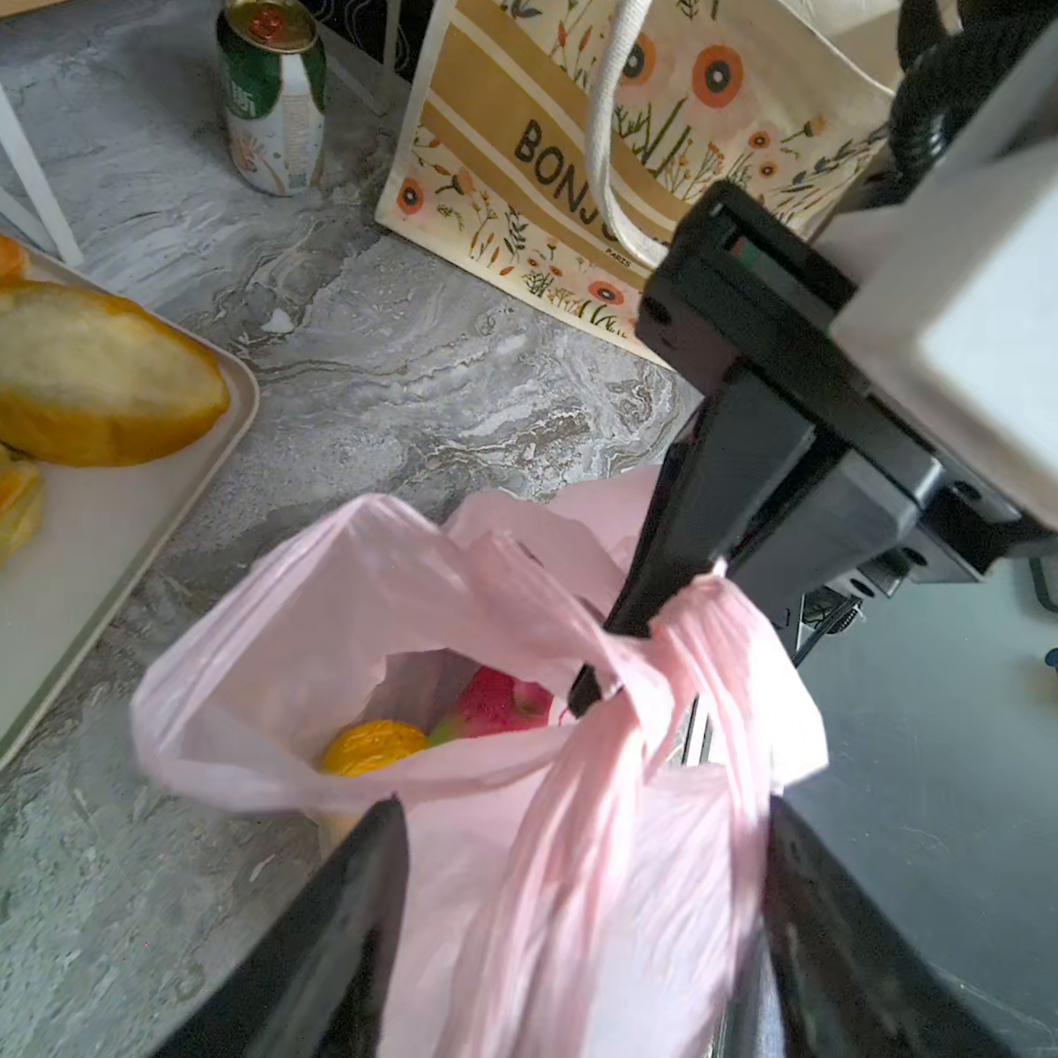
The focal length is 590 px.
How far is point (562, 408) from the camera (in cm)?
51.2
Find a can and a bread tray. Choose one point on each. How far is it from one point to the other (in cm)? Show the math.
Can: pixel (272, 93), depth ≈ 39.3 cm
Bread tray: pixel (56, 586), depth ≈ 32.5 cm
Gap across the image ≈ 30.9 cm
Depth gap = 39.3 − 32.5 = 6.8 cm
Distance = √(gap across the image² + depth gap²) = √(30.9² + 6.8²) = 31.6 cm
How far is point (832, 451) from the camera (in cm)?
11.9
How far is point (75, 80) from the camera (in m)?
0.435
